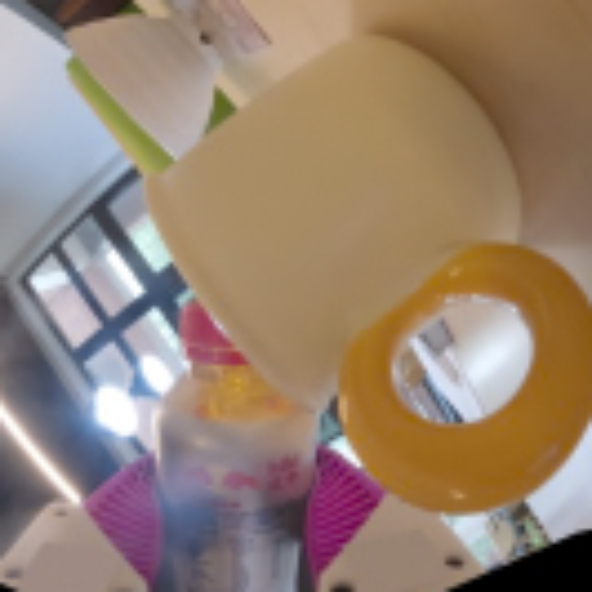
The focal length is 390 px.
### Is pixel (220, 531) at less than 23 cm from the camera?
Yes.

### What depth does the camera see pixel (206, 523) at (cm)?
Pixel (206, 523) is at a depth of 10.0 cm.

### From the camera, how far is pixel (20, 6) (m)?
Looking through the camera, pixel (20, 6) is about 0.613 m away.

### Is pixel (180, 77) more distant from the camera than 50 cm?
No.

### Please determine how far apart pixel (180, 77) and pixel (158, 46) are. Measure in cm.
The straight-line distance between pixel (180, 77) and pixel (158, 46) is 4.0 cm.

